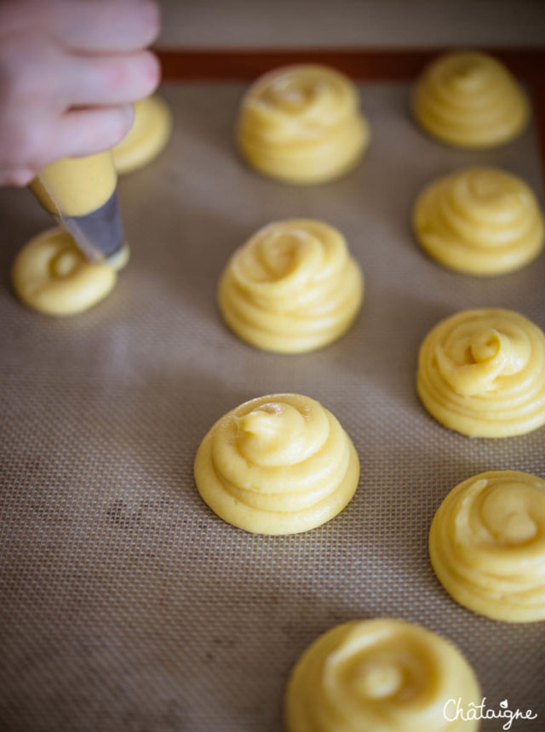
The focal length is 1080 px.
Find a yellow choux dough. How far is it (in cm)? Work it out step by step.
Location: (278, 466)
Edge pixels: (196, 471), (358, 460)
Span in the image = sqrt((358 - 196)^2 + (471 - 460)^2) = 162 px
Actual span ≈ 4.8 cm
Depth = focal length * actual span / span in the image = 1080 * 4.8 / 162 = 32.0 cm
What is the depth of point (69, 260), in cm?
38.2
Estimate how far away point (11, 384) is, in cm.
36.1
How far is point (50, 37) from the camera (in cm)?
28.1
